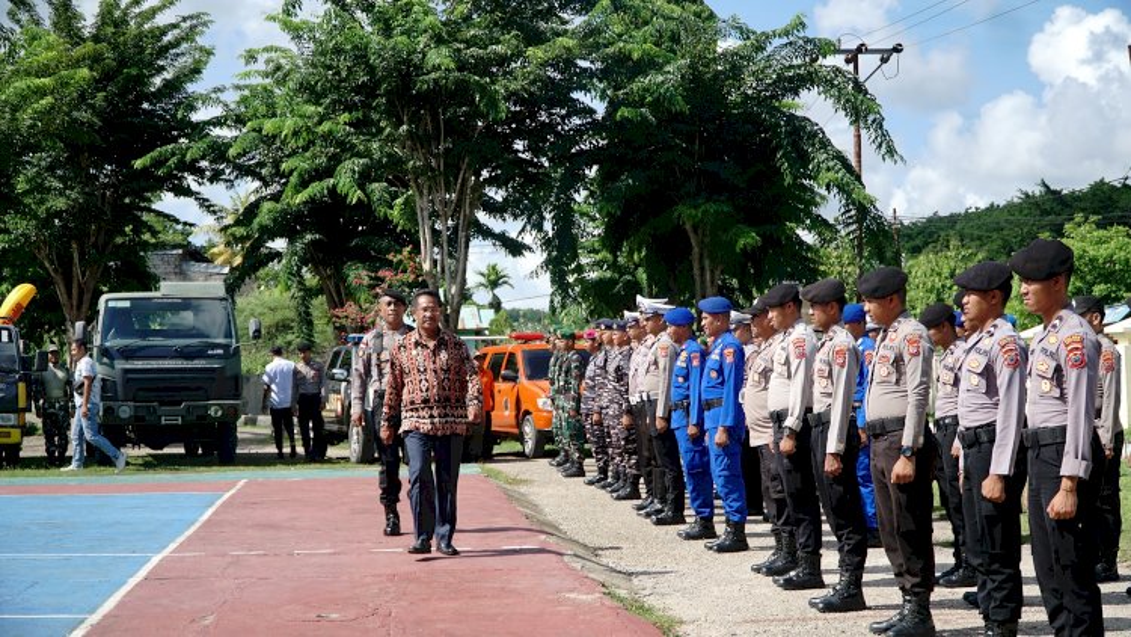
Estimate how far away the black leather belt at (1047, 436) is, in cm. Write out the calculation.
Opposite edges: (1022, 439), (1066, 435)
True size ≈ 19.7 cm
Size in the image = √((1066 - 1022)² + (439 - 435)²) = 44 px
Focal length ≈ 1400 px
Depth = focal length × true size / size in the image = 1400 × 19.7 / 44 = 626.8 cm
